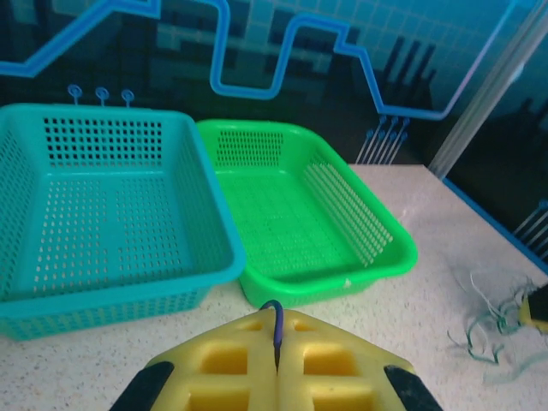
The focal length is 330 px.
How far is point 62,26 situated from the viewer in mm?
441

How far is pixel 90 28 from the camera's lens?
1.490ft

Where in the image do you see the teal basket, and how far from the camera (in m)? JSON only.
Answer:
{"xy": [104, 223], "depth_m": 0.470}

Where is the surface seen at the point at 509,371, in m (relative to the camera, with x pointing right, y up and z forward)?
(0.331, -0.233, 0.463)

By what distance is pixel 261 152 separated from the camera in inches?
25.86

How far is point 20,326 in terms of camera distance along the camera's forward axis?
0.296 m

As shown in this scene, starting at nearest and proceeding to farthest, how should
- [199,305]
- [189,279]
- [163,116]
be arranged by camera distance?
[189,279] → [199,305] → [163,116]

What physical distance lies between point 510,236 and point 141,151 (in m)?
0.818

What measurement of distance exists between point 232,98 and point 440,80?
48.1 centimetres

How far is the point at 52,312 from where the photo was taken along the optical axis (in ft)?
0.854

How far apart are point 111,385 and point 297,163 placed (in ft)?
1.594

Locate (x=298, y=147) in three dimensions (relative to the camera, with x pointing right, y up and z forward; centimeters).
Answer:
(4.9, 11.5, 66.7)

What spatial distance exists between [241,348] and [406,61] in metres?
0.743

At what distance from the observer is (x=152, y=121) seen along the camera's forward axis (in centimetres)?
54.0

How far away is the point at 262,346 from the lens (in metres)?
0.070

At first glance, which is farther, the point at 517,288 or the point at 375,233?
the point at 517,288

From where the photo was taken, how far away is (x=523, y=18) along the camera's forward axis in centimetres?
71.0
